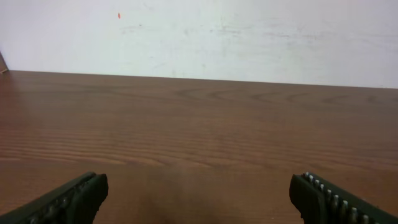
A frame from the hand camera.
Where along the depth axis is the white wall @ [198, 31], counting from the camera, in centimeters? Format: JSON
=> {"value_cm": 55.0}
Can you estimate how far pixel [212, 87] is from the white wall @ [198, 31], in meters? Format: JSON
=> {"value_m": 0.155}
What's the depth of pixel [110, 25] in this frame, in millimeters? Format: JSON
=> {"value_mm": 542}
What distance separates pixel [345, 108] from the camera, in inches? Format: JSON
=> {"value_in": 20.1}
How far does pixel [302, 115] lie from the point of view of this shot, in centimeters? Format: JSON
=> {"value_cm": 47.1}
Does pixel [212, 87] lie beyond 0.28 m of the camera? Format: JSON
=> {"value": true}
